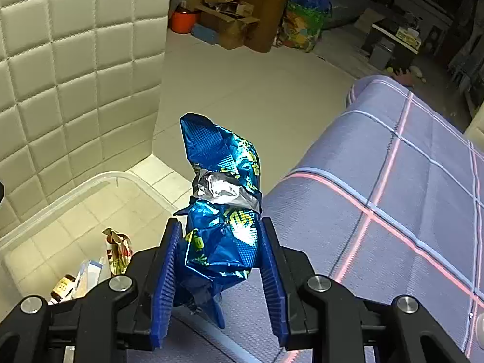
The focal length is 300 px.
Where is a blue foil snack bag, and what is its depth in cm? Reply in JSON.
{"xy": [219, 245], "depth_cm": 10.3}
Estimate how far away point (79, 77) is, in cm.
37.6
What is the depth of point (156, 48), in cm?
45.0
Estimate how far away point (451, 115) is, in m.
2.58
